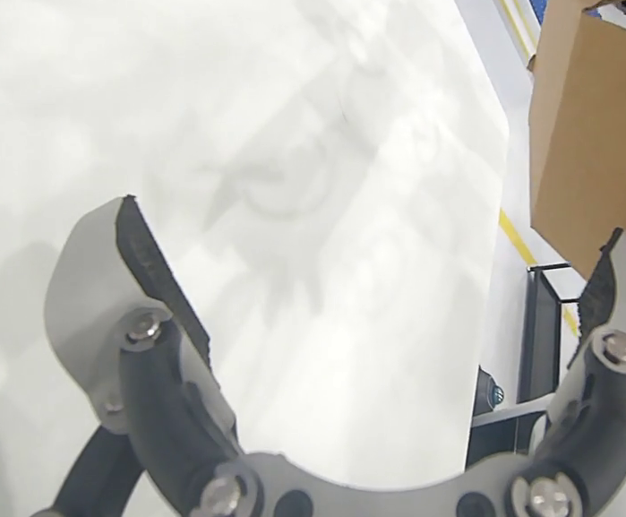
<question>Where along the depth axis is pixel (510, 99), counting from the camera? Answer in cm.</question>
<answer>approximately 244.7 centimeters</answer>
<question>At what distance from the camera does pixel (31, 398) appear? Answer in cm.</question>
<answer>approximately 17.8 centimeters</answer>
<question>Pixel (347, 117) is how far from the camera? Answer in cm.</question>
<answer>approximately 33.6 centimeters</answer>
